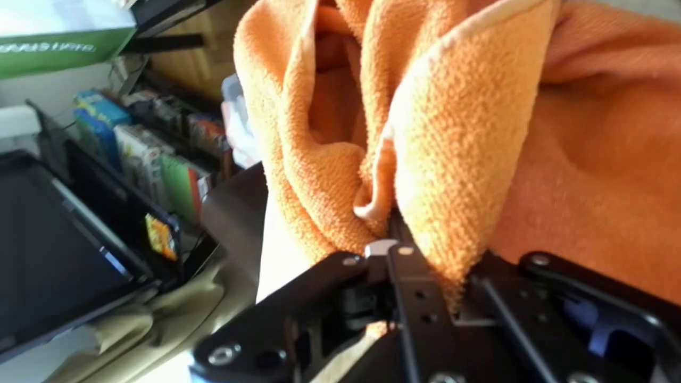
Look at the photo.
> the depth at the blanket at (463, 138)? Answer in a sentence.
It's about 4.5 in away.
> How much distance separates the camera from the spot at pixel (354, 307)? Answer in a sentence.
I'd estimate 4.7 in.
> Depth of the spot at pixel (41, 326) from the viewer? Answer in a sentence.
The spot at pixel (41, 326) sits about 32.5 in away.
